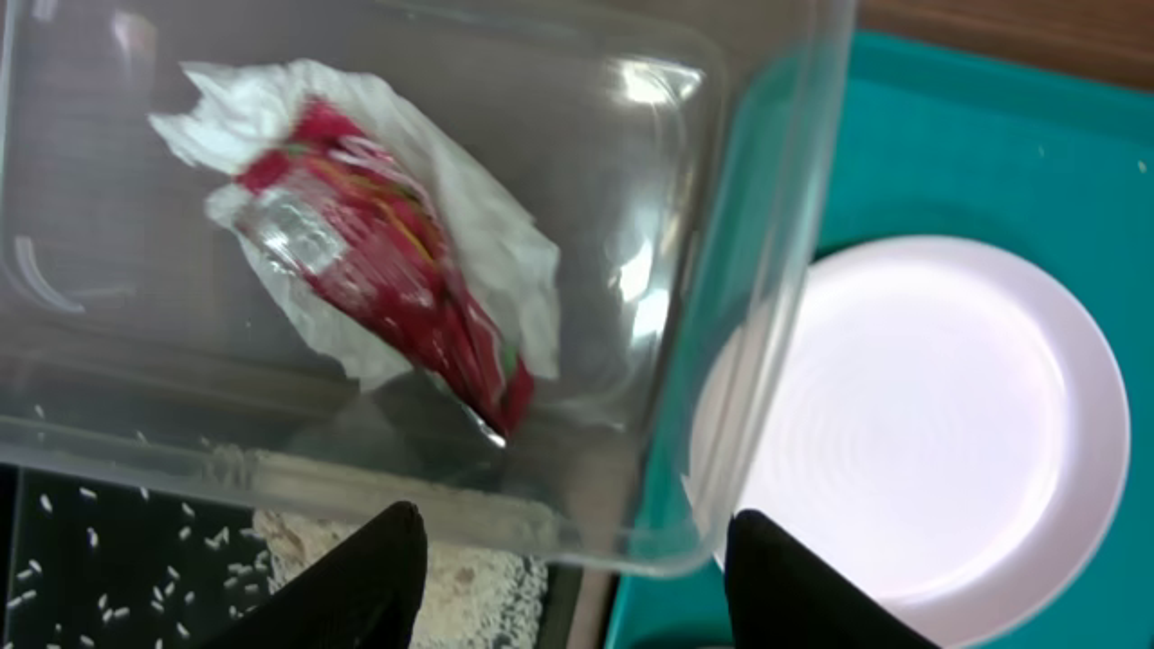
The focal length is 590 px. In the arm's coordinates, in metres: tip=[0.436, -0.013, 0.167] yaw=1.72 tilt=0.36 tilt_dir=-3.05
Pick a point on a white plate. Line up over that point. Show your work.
White plate: at (943, 457)
Where the gripper would land: (567, 365)
Gap right in the image ≈ 0.174 m
Gap up in the image ≈ -0.041 m
Image right, in the arm's axes = (cos(yaw), sin(yaw)) = (cos(1.72), sin(1.72)) = (-0.149, 0.989)
Image up, in the arm's axes = (-sin(yaw), cos(yaw)) = (-0.989, -0.149)
Move = gap right × image right + gap up × image up = 0.174 × (-0.149, 0.989) + (-0.041) × (-0.989, -0.149) = (0.015, 0.178) m
Goal = tip + move = (0.436, -0.013) + (0.015, 0.178) = (0.451, 0.165) m
Length of the move = √(0.015² + 0.178²) = 0.179 m
Lined up already (within 0.02 m)? 0.179 ≥ 0.02, so no
